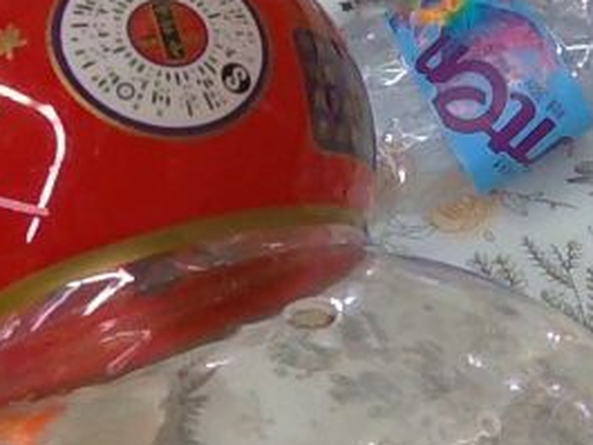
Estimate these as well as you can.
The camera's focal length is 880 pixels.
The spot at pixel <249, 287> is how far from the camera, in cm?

The camera is 7 cm from the spot at pixel <249, 287>.

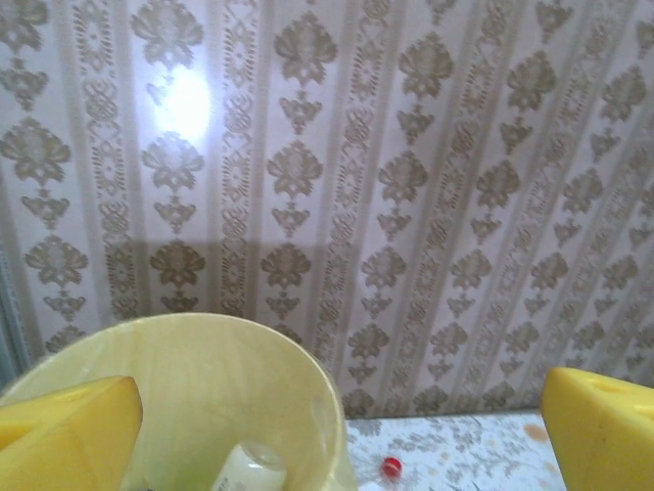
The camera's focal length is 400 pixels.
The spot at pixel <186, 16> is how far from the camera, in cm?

The camera is 40 cm from the spot at pixel <186, 16>.

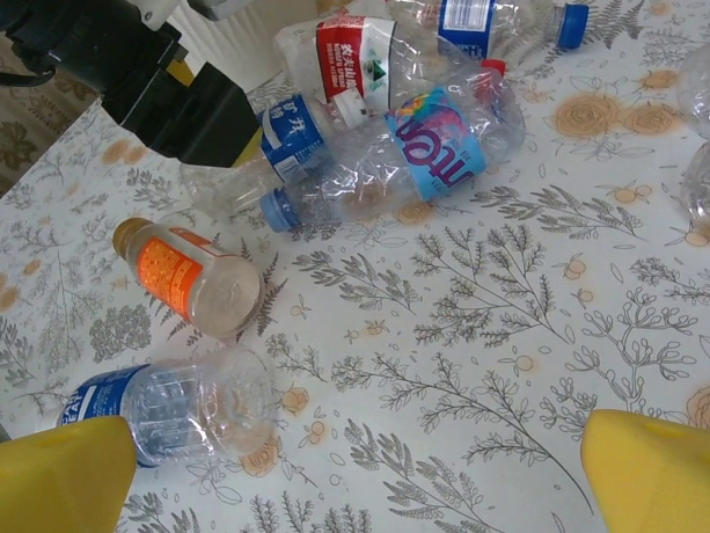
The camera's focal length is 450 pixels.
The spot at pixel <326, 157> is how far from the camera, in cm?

The camera is 34 cm from the spot at pixel <326, 157>.

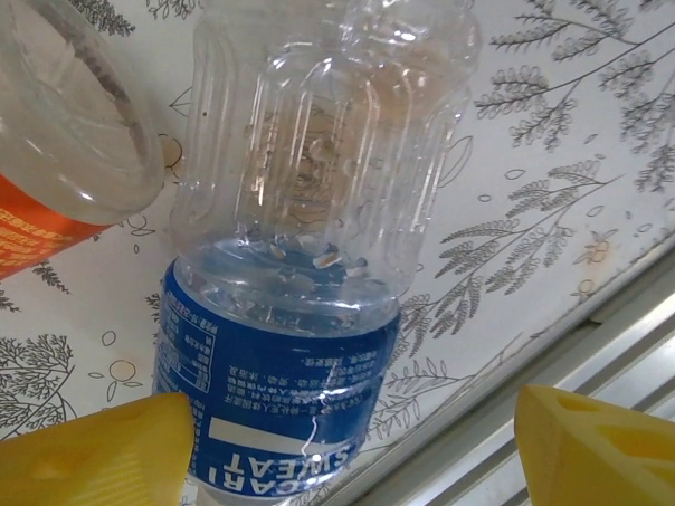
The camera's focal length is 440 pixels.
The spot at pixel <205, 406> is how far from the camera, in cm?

The camera is 10 cm from the spot at pixel <205, 406>.

